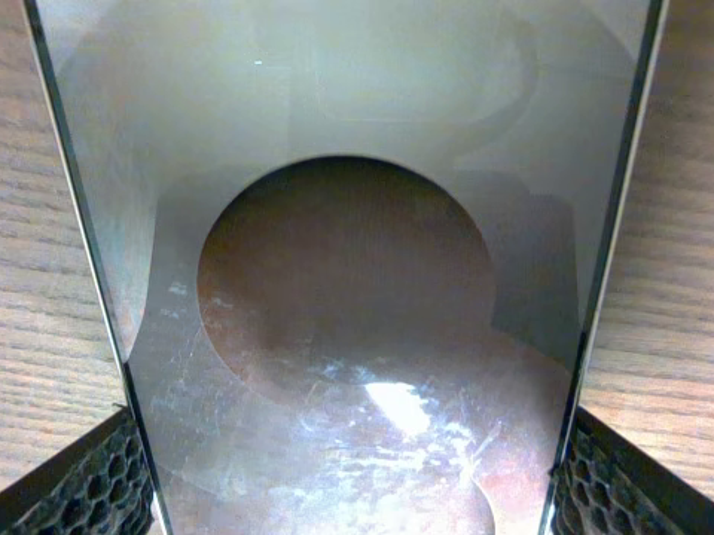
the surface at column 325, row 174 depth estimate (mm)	69
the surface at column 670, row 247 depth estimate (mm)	86
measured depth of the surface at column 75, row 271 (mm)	87
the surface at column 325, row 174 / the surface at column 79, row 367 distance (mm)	68
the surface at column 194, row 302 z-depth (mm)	77
